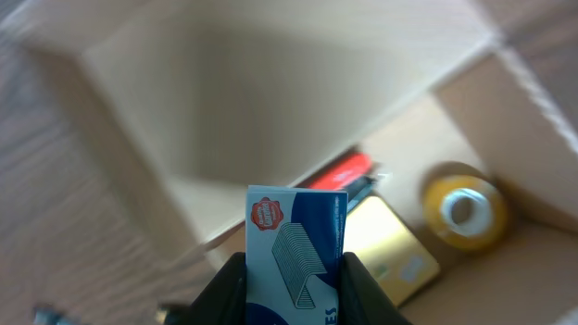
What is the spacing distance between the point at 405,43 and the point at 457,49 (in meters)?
0.026

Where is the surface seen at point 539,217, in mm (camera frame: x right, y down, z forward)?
(174, 38, 205)

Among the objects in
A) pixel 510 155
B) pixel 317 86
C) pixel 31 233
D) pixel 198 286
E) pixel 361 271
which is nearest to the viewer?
pixel 361 271

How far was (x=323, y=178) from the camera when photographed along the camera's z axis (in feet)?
0.772

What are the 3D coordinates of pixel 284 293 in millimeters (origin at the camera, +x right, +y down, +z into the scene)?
(-1, 36, 82)

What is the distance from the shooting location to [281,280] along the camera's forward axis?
8.2 cm

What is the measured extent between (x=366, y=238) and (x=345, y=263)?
0.541ft

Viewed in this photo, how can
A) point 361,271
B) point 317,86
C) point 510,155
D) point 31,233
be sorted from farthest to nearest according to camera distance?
point 31,233 > point 510,155 > point 317,86 > point 361,271

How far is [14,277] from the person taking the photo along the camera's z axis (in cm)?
29.8

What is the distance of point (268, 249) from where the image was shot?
0.083 m

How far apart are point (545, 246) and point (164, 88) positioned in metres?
0.321

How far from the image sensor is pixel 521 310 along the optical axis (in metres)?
0.164

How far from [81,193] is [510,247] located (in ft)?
1.213

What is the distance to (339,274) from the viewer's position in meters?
0.083

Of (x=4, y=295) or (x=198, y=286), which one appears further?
(x=4, y=295)

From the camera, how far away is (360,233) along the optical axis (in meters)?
0.240

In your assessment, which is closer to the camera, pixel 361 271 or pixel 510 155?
pixel 361 271

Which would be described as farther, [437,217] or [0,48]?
[0,48]

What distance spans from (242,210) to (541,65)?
26.0 cm

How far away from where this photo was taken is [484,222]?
0.740 ft

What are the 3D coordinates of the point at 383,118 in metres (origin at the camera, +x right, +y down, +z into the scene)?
(0.049, -0.023, 0.157)

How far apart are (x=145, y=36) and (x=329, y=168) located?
209mm

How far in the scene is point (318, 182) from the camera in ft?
0.775
